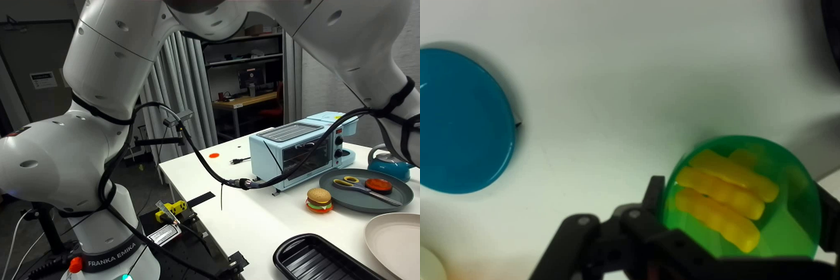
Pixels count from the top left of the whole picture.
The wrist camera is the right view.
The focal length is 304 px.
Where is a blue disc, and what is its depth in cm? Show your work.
Location: (455, 120)
Edge pixels: (461, 55), (461, 194)
Apparent size = 194 - 55 = 139 px
True size ≈ 9.5 cm
Depth = focal length × true size / apparent size = 304 × 9.5 / 139 = 20.8 cm
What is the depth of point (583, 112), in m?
0.207
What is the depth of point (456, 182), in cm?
21.5
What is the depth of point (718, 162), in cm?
16.6
